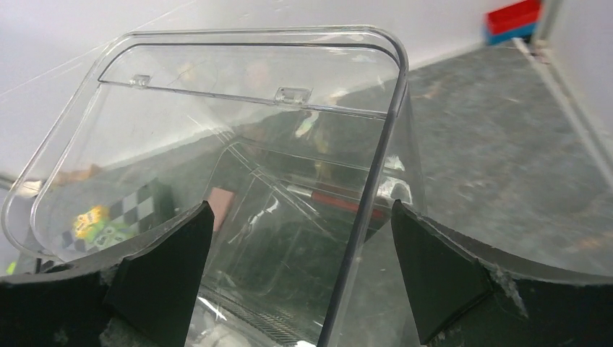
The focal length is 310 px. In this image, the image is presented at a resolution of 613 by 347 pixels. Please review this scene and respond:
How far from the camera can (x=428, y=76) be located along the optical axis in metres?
0.511

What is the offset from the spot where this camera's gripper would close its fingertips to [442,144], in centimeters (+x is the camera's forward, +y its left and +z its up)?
(30.2, -20.1, 6.0)

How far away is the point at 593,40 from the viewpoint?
1.283ft

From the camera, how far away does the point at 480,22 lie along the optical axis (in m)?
0.489

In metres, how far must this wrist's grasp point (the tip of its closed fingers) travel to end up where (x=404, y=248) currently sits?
0.049

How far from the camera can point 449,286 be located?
91 mm

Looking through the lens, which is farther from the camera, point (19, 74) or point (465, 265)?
point (19, 74)

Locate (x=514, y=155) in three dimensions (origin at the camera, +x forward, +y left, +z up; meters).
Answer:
(0.409, -0.276, 0.025)

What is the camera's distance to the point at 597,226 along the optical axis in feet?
1.128

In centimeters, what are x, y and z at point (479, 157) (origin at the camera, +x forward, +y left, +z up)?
(42.4, -23.8, 2.3)

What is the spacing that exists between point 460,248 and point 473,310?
0.056ft

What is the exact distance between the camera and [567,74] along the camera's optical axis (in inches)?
17.42

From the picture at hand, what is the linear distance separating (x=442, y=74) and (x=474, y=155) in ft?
0.509

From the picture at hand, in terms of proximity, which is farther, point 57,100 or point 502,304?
point 57,100

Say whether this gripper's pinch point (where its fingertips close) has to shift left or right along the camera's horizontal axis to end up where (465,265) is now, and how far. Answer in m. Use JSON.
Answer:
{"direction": "right", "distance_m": 0.044}

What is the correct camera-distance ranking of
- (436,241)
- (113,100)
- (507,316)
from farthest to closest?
(113,100)
(436,241)
(507,316)

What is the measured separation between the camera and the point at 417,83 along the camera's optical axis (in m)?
0.513

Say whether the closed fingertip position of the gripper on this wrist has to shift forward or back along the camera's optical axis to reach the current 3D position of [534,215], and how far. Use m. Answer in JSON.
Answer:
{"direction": "forward", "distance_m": 0.221}

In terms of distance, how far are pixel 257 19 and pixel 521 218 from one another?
447 millimetres

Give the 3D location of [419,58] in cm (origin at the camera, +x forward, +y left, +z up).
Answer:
(53.1, -19.6, 19.8)

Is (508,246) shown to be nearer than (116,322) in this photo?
No

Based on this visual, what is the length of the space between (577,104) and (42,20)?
0.753 metres

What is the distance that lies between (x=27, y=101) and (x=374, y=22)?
2.104 ft

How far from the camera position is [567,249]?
0.345 metres

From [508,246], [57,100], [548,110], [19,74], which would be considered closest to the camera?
[508,246]

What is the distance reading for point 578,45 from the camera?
1.374 ft

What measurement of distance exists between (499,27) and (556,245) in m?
0.327
